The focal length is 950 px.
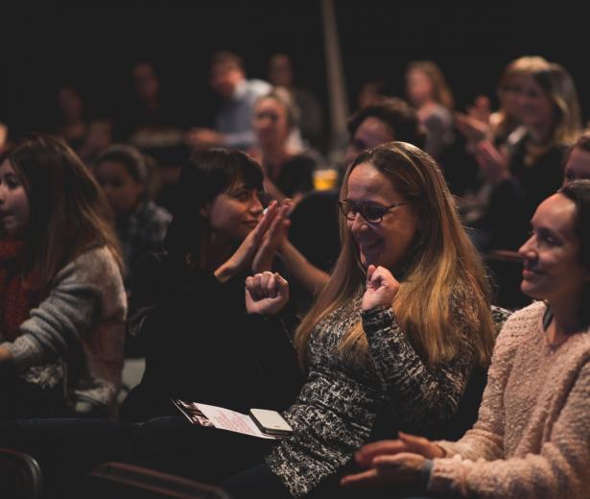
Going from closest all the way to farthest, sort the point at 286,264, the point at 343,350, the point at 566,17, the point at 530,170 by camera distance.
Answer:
the point at 343,350
the point at 286,264
the point at 530,170
the point at 566,17

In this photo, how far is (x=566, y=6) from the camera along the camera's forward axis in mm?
9203

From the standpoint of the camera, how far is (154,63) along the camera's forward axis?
32.1ft

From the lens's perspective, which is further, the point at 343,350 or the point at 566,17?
the point at 566,17

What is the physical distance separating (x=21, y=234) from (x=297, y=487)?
135 cm

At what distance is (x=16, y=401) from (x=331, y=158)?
20.1ft

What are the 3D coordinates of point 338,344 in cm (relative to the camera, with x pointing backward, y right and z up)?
(-226, 10, -23)

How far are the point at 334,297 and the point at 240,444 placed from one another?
0.46 meters

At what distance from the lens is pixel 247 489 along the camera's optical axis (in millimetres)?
2186

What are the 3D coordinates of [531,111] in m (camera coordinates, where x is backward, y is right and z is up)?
(-4.39, 1.09, 0.64)

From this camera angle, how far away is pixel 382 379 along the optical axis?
205 centimetres

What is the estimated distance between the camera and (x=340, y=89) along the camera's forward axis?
32.0ft

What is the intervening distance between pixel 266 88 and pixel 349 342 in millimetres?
5506

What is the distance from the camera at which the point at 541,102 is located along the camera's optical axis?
4.33 metres

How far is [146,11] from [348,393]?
8281 millimetres

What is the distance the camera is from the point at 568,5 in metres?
9.20

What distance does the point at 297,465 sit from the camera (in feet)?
7.30

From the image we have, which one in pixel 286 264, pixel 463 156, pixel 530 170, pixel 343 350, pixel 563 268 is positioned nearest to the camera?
pixel 563 268

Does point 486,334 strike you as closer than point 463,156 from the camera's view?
Yes

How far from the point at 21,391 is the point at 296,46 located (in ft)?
27.2

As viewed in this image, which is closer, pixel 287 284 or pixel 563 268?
pixel 563 268

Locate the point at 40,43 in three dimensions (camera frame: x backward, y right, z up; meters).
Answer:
(-9.34, -2.51, 2.03)

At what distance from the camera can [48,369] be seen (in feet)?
9.53
